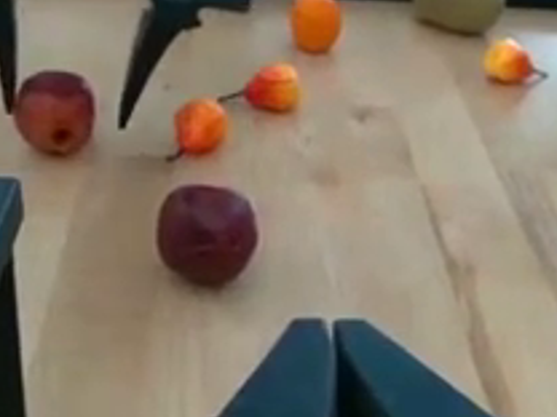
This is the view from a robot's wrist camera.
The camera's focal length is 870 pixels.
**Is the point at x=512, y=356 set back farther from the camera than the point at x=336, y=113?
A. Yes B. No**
B

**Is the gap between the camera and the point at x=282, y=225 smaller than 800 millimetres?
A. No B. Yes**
B

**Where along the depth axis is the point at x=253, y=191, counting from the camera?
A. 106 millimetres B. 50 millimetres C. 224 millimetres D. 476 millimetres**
D

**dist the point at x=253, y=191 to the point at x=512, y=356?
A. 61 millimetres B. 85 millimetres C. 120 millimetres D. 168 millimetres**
D

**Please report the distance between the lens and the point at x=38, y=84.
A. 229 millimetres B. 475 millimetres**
B

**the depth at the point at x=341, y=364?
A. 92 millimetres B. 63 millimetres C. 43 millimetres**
A

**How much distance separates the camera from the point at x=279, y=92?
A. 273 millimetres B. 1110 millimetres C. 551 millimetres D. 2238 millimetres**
C

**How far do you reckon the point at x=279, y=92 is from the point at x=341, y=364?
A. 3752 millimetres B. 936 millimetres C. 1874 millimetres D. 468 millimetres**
D

